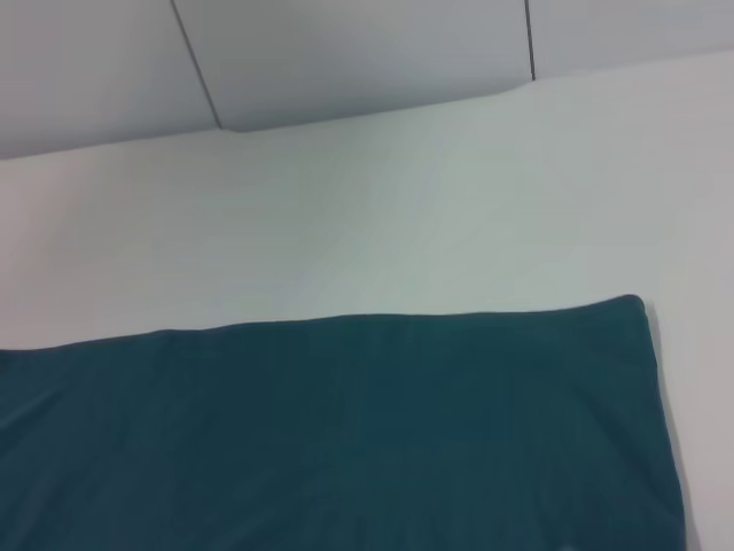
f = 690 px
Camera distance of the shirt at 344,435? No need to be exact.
43 centimeters.
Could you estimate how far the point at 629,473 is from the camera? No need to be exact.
36 centimeters.
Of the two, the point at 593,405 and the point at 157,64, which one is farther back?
The point at 157,64.
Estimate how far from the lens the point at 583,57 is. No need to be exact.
78 centimeters.
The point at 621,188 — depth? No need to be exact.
59 centimeters.
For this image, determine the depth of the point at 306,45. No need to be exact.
83 centimeters.
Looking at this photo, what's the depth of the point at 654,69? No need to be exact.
76 centimeters.
